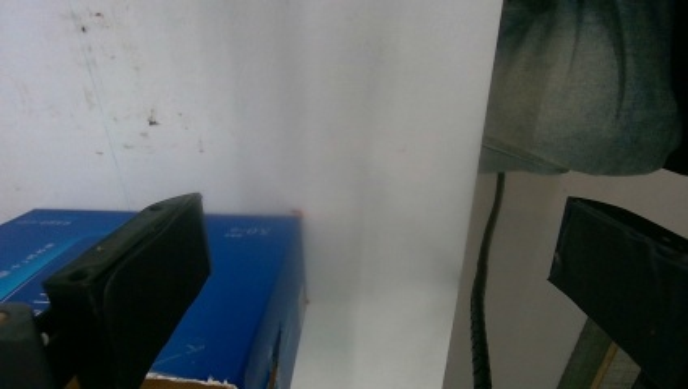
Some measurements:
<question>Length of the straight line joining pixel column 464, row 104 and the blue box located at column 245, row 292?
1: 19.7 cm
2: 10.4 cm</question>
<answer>1</answer>
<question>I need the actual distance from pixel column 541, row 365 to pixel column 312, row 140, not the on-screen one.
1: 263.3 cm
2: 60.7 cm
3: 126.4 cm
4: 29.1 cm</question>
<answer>3</answer>
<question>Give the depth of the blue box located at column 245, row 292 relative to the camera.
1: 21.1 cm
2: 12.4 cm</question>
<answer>1</answer>
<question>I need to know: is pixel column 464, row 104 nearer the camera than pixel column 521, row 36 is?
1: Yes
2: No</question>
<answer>1</answer>
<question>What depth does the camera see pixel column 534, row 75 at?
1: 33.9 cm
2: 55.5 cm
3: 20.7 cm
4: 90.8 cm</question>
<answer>1</answer>
